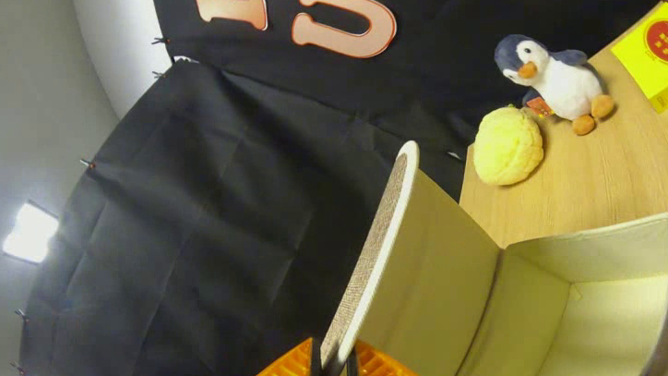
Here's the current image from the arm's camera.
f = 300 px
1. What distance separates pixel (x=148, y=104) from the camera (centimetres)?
108.2 cm
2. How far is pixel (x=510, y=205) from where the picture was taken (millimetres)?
550 mm
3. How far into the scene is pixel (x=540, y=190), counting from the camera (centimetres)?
47.0 cm
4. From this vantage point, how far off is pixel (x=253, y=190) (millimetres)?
1000 mm
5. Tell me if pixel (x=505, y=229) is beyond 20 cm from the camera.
Yes
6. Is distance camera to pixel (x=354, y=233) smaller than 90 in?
Yes
